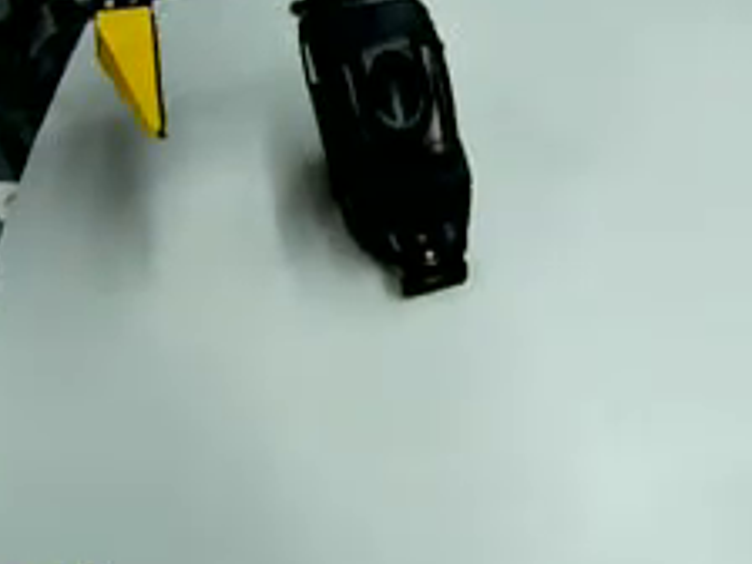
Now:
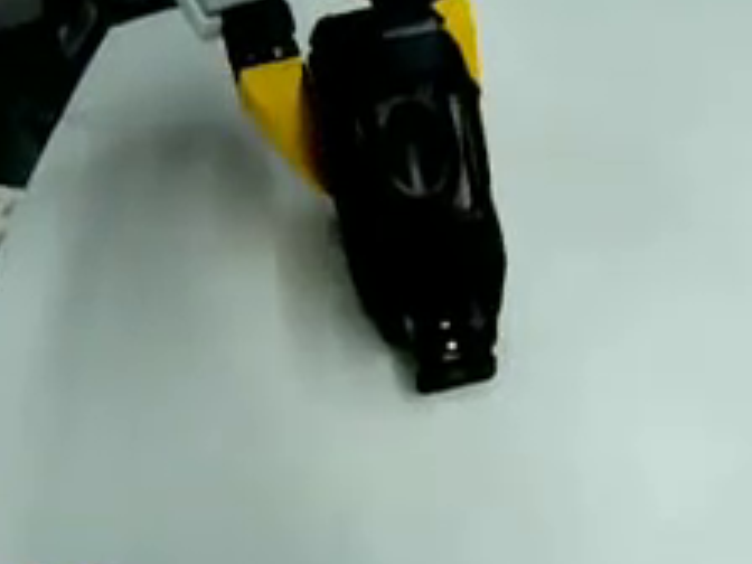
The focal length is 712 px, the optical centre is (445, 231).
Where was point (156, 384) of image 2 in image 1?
[172, 309]
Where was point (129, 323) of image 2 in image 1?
[142, 263]
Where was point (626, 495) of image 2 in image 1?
[584, 367]
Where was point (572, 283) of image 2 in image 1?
[528, 207]
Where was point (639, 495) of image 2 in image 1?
[596, 367]
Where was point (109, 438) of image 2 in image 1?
[133, 356]
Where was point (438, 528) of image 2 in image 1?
[429, 401]
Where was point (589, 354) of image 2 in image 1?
[546, 261]
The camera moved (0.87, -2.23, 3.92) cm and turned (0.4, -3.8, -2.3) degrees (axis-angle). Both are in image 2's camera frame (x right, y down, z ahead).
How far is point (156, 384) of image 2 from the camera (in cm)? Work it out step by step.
In image 1: (172, 309)
Lens distortion: too large to triangulate
Depth by eye ~ 21.0 cm
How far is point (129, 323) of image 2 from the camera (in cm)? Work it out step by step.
In image 1: (142, 263)
Lens distortion: too large to triangulate
Depth by eye ~ 23.3 cm
